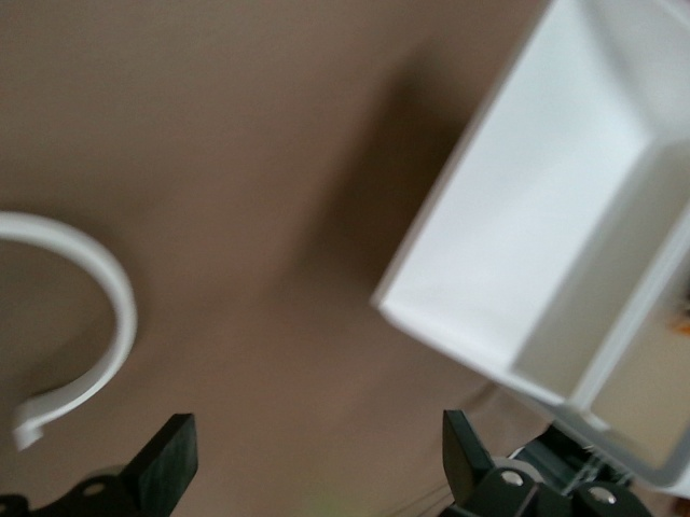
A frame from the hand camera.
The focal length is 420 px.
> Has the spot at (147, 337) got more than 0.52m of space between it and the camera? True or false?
false
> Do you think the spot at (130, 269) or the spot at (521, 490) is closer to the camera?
the spot at (521, 490)
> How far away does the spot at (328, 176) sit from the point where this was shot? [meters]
approximately 0.387m
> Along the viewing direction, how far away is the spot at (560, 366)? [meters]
approximately 0.343m
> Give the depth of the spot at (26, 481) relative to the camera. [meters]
approximately 0.336m
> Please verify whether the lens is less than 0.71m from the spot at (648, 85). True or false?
true
